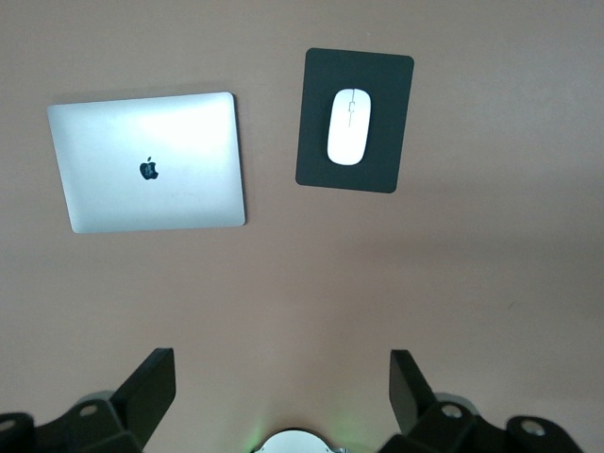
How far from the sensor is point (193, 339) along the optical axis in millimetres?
672

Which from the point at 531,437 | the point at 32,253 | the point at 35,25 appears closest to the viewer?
the point at 531,437

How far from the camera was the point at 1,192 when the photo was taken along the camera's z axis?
0.621 m

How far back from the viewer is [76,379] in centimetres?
70.1

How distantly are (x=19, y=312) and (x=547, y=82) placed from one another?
38.68 inches

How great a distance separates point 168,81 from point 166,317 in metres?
0.405

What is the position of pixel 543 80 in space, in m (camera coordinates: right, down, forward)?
(0.362, -0.228, 0.550)

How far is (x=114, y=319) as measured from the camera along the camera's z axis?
66.8cm

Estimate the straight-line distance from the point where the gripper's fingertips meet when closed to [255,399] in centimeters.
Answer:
59.9

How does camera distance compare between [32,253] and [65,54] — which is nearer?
[65,54]

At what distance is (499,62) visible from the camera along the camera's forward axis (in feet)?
1.793

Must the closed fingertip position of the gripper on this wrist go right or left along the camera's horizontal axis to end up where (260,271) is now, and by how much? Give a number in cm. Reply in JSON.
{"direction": "left", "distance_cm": 6.6}

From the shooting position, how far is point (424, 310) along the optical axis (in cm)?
64.2

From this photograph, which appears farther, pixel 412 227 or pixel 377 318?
pixel 377 318

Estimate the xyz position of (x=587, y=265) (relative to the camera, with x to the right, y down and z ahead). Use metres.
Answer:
(0.478, 0.059, 0.613)

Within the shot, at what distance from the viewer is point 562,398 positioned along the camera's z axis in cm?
67.1

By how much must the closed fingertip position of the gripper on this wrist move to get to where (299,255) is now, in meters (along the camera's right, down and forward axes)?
(0.001, -0.020, 0.463)

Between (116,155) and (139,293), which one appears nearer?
(116,155)

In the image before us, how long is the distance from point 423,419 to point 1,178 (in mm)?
763

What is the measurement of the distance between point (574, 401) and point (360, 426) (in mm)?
398

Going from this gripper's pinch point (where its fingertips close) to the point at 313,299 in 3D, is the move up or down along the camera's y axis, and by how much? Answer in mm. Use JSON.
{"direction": "down", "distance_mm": 59}

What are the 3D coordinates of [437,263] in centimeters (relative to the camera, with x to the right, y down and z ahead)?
(22.6, 5.7, 62.2)

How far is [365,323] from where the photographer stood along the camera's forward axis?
0.651 meters

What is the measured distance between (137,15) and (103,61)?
0.291 feet

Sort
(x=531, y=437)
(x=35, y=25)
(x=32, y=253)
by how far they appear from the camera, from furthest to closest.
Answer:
(x=32, y=253) → (x=35, y=25) → (x=531, y=437)

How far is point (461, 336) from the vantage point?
65.1cm

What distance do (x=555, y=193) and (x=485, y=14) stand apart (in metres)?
0.299
